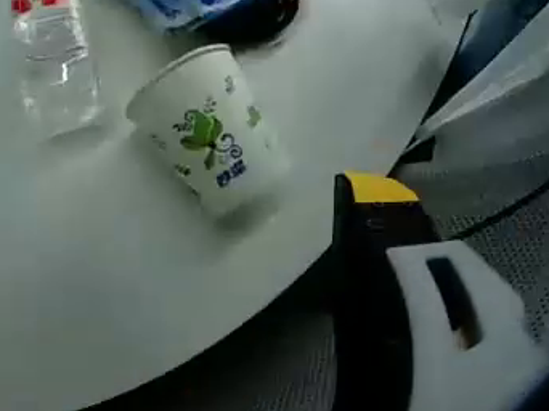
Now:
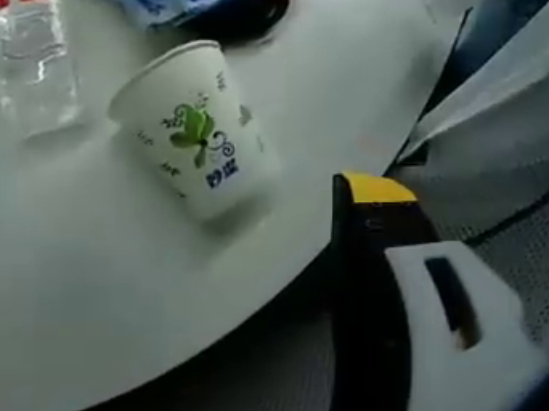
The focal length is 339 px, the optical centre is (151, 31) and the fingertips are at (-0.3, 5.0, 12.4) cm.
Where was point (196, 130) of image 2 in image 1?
[205, 133]
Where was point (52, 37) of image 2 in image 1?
[73, 40]
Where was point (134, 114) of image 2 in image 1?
[150, 116]
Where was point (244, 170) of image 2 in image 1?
[252, 170]
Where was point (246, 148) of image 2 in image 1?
[254, 149]
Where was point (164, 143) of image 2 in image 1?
[175, 146]
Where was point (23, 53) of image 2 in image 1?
[45, 55]
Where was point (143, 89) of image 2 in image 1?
[159, 91]
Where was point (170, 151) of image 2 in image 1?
[182, 153]
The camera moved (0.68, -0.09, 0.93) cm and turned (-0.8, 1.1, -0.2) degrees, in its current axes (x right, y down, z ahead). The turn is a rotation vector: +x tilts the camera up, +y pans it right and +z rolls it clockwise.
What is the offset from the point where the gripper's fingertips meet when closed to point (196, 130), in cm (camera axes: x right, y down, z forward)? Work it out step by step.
In image 1: (205, 133)
Lens distortion: too large to triangulate
Estimated depth ≈ 15.7 cm
Right of the camera = (x − centre x) × depth ÷ focal length = (196 − 151) × 15.7 ÷ 339 = 2.1 cm
Down from the camera = (y − centre y) × depth ÷ focal length = (130 − 31) × 15.7 ÷ 339 = 4.6 cm
From the fingertips = (right, down, depth) − fingertips = (2.1, 4.6, 15.7) − (-0.3, 5.0, 12.4) = (2.4, -0.4, 3.3) cm
Between the fingers? no
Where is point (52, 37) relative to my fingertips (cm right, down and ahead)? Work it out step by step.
In image 1: (73, 40)
Lens distortion: too large to triangulate
Estimated depth ≈ 20.2 cm
Right of the camera ≈ -6.1 cm
Down from the camera ≈ 0.4 cm
From the fingertips = (right, down, depth) − fingertips = (-6.1, 0.4, 20.2) − (-0.3, 5.0, 12.4) = (-5.8, -4.6, 7.8) cm
Between the fingers? no
